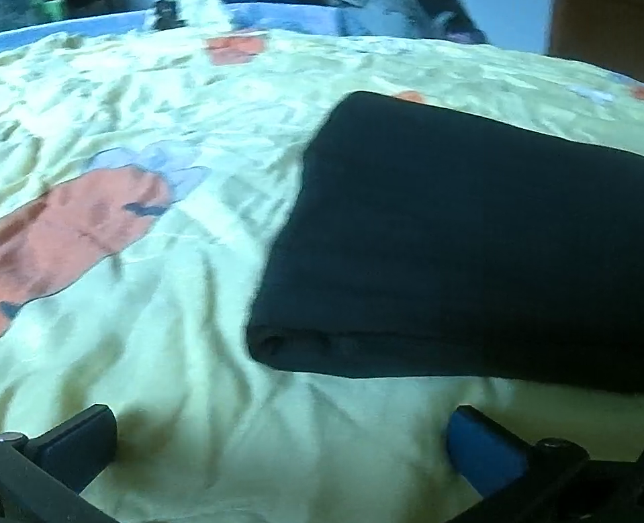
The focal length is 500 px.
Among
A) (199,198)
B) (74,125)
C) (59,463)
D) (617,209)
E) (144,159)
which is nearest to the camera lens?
(59,463)

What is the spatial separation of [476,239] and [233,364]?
4.21 inches

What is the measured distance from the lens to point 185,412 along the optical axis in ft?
0.490

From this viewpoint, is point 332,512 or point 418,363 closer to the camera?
point 332,512

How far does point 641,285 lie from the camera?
0.563 ft

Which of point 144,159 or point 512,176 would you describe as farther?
point 144,159

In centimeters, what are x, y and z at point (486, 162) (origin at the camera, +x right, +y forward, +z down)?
(8.9, 25.6, -5.4)

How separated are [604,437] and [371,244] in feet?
0.363

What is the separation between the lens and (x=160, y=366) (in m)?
0.165

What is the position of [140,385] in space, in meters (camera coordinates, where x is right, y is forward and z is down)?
(-0.061, 0.157, 0.041)

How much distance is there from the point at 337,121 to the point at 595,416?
21.1 centimetres

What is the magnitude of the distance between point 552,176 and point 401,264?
0.128 meters

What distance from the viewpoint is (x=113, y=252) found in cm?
22.2

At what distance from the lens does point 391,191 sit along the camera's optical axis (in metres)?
0.223

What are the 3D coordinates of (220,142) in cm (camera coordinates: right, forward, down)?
(-6.7, 32.4, -8.0)

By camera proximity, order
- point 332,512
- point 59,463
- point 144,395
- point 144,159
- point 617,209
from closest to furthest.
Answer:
point 59,463, point 332,512, point 144,395, point 617,209, point 144,159

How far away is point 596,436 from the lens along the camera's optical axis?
14.2 centimetres

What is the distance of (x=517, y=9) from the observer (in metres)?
2.071

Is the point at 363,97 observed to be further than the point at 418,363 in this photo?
Yes

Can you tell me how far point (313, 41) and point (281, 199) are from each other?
0.469 meters

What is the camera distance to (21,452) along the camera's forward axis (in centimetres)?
8.4

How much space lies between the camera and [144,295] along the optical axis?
0.197 m

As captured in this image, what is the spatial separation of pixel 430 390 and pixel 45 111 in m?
0.421
